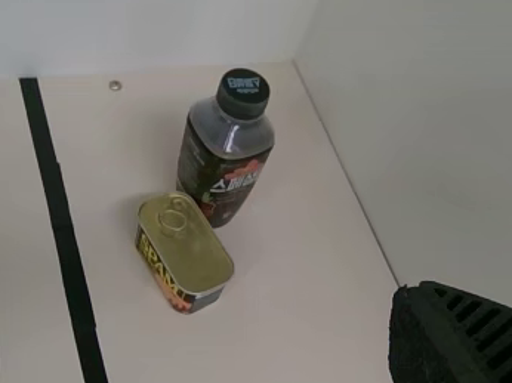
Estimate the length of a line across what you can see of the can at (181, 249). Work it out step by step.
Physical size ≈ 6.3 cm
Endpoints: (151, 268), (214, 231)
Apparent size = sqrt((214 - 151)^2 + (268 - 231)^2) = 73 px
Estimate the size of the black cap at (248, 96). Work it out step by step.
Physical size ≈ 3.7 cm
Endpoints: (220, 86), (266, 102)
Apparent size = sqrt((266 - 220)^2 + (102 - 86)^2) = 49 px
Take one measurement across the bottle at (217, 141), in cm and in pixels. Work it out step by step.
Physical size ≈ 7.1 cm
Endpoints: (187, 126), (263, 164)
Apparent size = sqrt((263 - 187)^2 + (164 - 126)^2) = 85 px
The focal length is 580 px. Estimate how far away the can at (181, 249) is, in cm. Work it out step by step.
Distance from the camera = focal length * physical size / apparent size = 580 * 6.3 / 73 = 50.1 cm
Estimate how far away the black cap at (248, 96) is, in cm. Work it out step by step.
Distance from the camera = focal length * physical size / apparent size = 580 * 3.7 / 49 = 43.8 cm
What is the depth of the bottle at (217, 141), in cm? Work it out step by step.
Distance from the camera = focal length * physical size / apparent size = 580 * 7.1 / 85 = 48.4 cm
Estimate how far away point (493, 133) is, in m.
0.458
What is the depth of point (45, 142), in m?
0.578
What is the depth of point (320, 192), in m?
0.630
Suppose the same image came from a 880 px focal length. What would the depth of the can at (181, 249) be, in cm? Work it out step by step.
Distance from the camera = focal length * physical size / apparent size = 880 * 6.3 / 73 = 75.9 cm
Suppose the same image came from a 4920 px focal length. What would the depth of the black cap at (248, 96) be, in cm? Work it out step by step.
Distance from the camera = focal length * physical size / apparent size = 4920 * 3.7 / 49 = 371.5 cm
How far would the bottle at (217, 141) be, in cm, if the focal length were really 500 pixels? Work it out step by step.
Distance from the camera = focal length * physical size / apparent size = 500 * 7.1 / 85 = 41.8 cm
